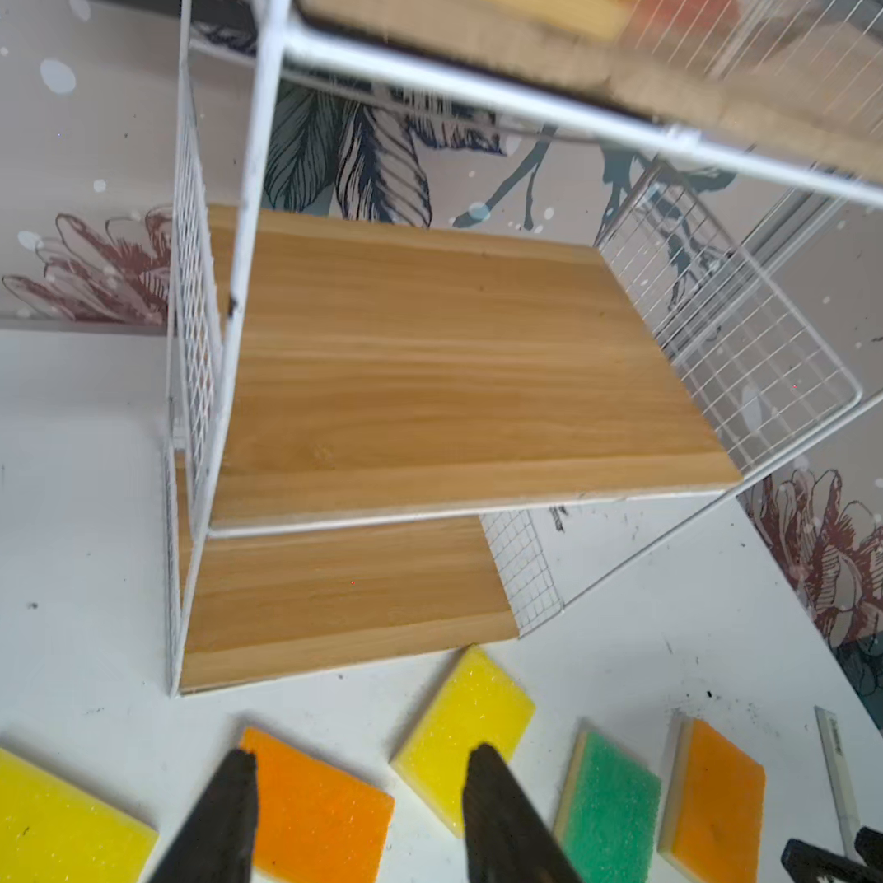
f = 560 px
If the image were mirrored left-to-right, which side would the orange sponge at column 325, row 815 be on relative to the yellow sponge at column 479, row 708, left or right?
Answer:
right
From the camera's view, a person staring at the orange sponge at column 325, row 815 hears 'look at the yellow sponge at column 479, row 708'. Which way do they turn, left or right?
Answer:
right
